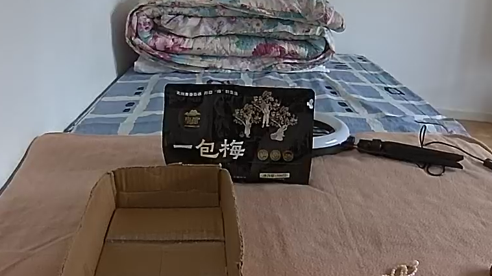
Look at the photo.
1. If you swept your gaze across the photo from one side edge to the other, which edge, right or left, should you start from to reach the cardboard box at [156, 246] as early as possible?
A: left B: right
A: left
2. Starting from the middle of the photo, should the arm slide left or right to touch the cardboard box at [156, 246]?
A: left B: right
A: left
